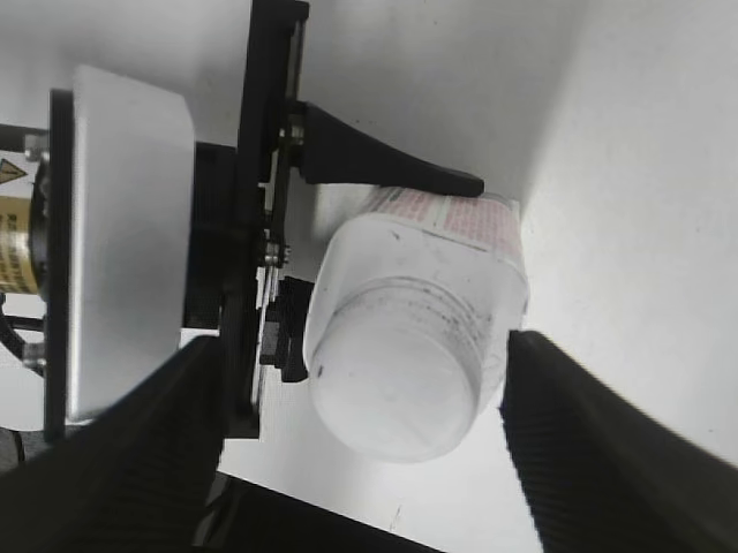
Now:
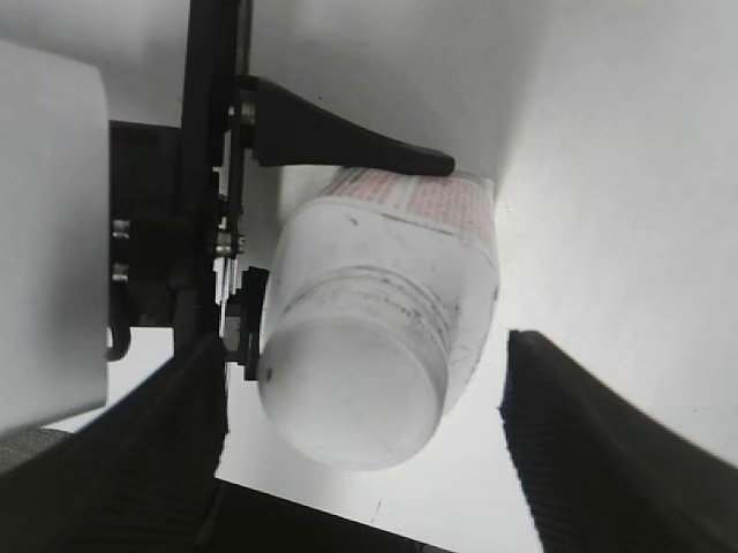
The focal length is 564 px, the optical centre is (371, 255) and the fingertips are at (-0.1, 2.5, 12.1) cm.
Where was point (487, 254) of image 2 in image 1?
[517, 269]
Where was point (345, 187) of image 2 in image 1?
[386, 204]
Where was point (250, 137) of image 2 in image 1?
[298, 157]
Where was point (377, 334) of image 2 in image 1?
[421, 338]
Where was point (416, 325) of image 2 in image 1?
[455, 331]
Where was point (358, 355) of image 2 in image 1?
[402, 356]
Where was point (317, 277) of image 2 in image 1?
[364, 285]
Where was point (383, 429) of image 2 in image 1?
[422, 424]
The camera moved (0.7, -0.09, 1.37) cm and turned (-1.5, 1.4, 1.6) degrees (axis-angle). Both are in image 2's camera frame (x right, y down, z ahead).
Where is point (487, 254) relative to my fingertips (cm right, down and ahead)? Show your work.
Same point in image 1: (517, 269)
Lens distortion: small
Without the rotation = (517, 269) rotated by (1.5, -1.4, -1.6) degrees = (502, 250)
Disparity in x = 502 - 487 = 15 px
Pixels from centre = 502 - 371 = 131 px
Depth = (focal length * move right - pixels from centre * move ahead) / disparity = (564 * 0.7 - 131 * 1.37) / 15 = (394.8 - 179.47) / 15 = 215.33 / 15 = 14.4 cm
Right of the camera = (x - centre x) * depth / focal length = (487 - 371) * 14.4 / 564 = 3.0 cm
Down from the camera = (y - centre y) * depth / focal length = (254 - 255) * 14.4 / 564 = 0.0 cm
Offset = (right, down, depth) - fingertips = (3.0, 0.0, 14.4) - (-0.1, 2.5, 12.1) = (3.1, -2.5, 2.3) cm
Would the fingertips close on that exact spot? no
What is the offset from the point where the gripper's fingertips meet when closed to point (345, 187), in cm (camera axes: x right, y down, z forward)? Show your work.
Same point in image 1: (386, 204)
Lens distortion: small
Without the rotation = (386, 204) rotated by (1.5, -1.4, -1.6) degrees = (371, 189)
Disparity in x = 371 - 345 = 26 px
Pixels from centre = 371 - 371 = 0 px
Depth = (focal length * move right - pixels from centre * move ahead) / disparity = (564 * 0.7 - 0 * 1.37) / 26 = (394.8 - 0) / 26 = 394.8 / 26 = 15.2 cm
Right of the camera = (x - centre x) * depth / focal length = (345 - 371) * 15.2 / 564 = -0.7 cm
Down from the camera = (y - centre y) * depth / focal length = (187 - 255) * 15.2 / 564 = -1.8 cm
Offset = (right, down, depth) - fingertips = (-0.7, -1.8, 15.2) - (-0.1, 2.5, 12.1) = (-0.6, -4.3, 3.1) cm
Would the fingertips close on that exact spot? no
